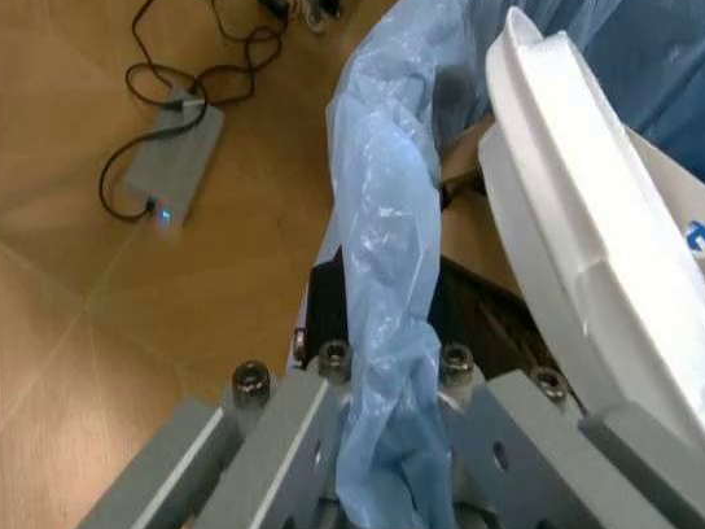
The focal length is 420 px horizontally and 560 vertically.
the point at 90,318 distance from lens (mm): 782
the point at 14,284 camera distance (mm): 749
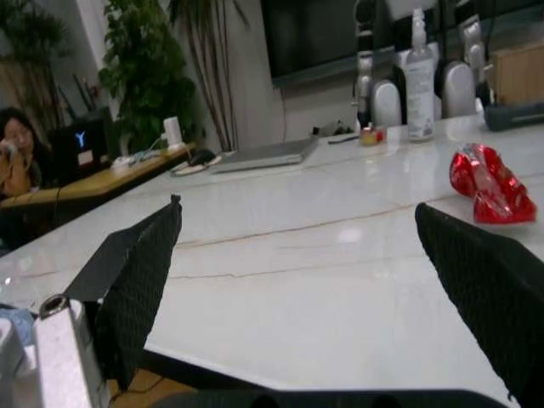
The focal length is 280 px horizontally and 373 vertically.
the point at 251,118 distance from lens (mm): 2856
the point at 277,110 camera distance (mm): 2708
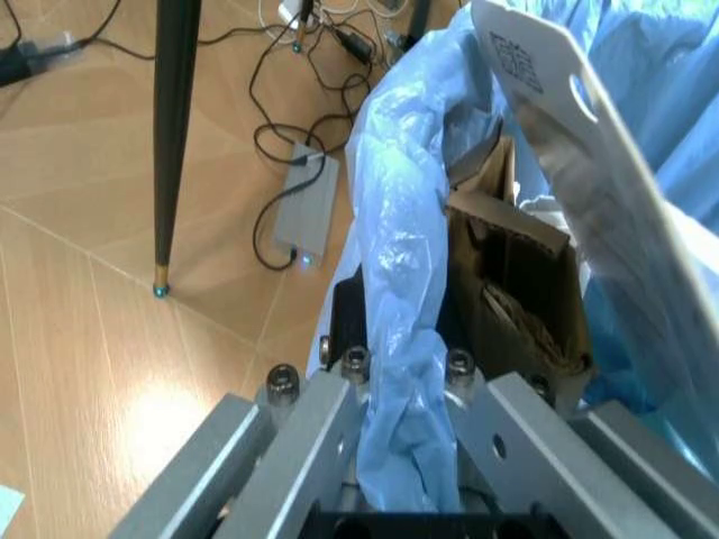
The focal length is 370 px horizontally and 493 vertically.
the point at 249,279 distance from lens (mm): 878
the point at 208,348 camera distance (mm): 788
